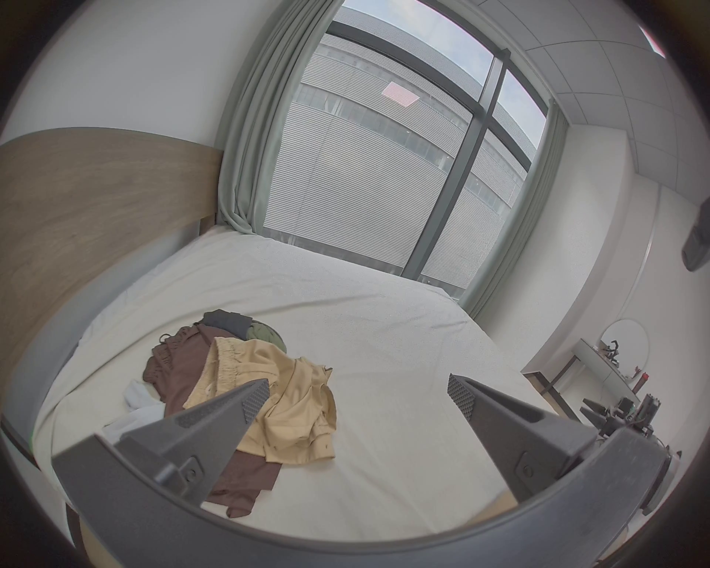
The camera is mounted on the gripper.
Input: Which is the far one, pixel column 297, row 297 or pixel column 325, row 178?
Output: pixel column 325, row 178
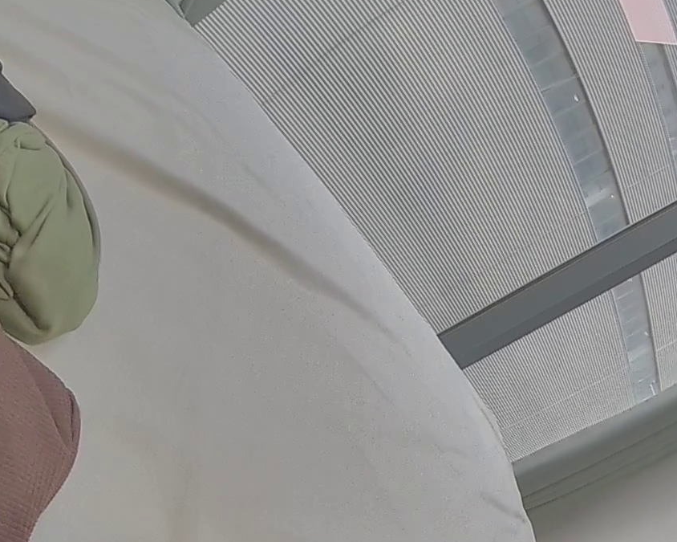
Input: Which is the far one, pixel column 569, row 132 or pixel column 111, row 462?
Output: pixel column 569, row 132
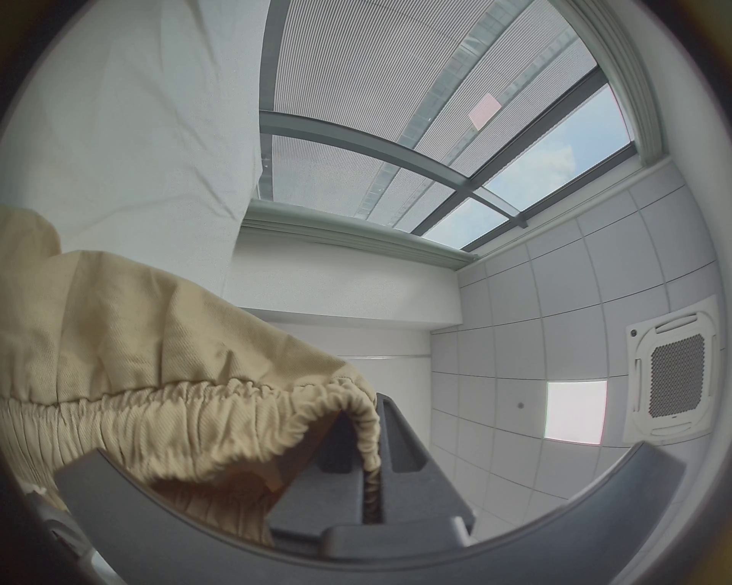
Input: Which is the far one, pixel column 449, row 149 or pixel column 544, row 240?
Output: pixel column 544, row 240
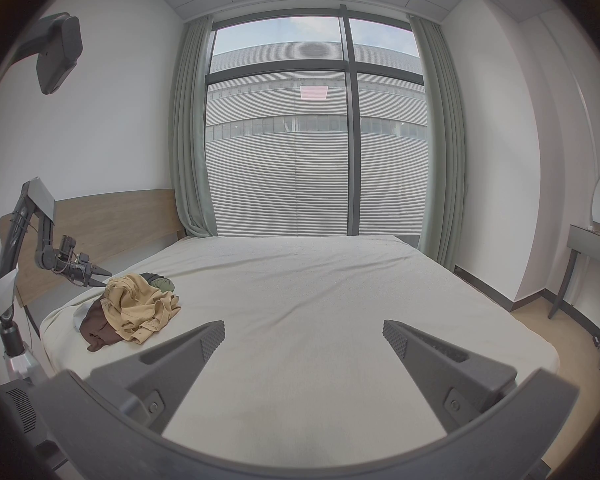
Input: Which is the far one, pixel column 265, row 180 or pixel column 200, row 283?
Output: pixel column 265, row 180
